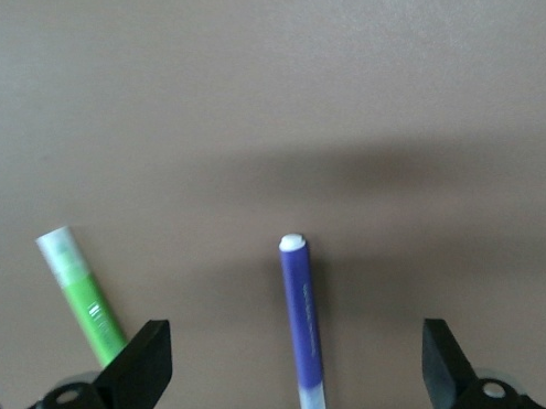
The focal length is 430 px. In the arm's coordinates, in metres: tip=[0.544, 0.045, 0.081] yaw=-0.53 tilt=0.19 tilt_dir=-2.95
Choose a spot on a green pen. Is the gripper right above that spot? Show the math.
Green pen: at (84, 297)
Where the gripper would land: (327, 243)
Offset right in the picture ≈ -0.157 m
Offset up in the picture ≈ -0.039 m
Picture right, in the arm's axes = (cos(yaw), sin(yaw)) = (cos(-0.53), sin(-0.53)) = (0.863, -0.506)
Picture up, in the arm's axes = (-sin(yaw), cos(yaw)) = (0.506, 0.863)
Move = offset right · picture right + offset up · picture up = -0.157 · (0.863, -0.506) + (-0.039) · (0.506, 0.863) = (-0.155, 0.046) m
Goal = tip + move = (0.544, 0.045) + (-0.155, 0.046) = (0.389, 0.091) m
Distance to move = √((-0.155)² + 0.046²) = 0.162 m
Lined up (within 0.02 m)? 0.162 ≥ 0.02, so no
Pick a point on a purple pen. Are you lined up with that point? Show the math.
Purple pen: at (302, 330)
Where the gripper would land: (327, 243)
Offset right in the picture ≈ -0.015 m
Offset up in the picture ≈ -0.053 m
Picture right, in the arm's axes = (cos(yaw), sin(yaw)) = (cos(-0.53), sin(-0.53)) = (0.863, -0.506)
Picture up, in the arm's axes = (-sin(yaw), cos(yaw)) = (0.506, 0.863)
Move = offset right · picture right + offset up · picture up = -0.015 · (0.863, -0.506) + (-0.053) · (0.506, 0.863) = (-0.040, -0.038) m
Goal = tip + move = (0.544, 0.045) + (-0.040, -0.038) = (0.504, 0.007) m
Distance to move = √((-0.040)² + (-0.038)²) = 0.055 m
Lined up (within 0.02 m)? 0.055 ≥ 0.02, so no
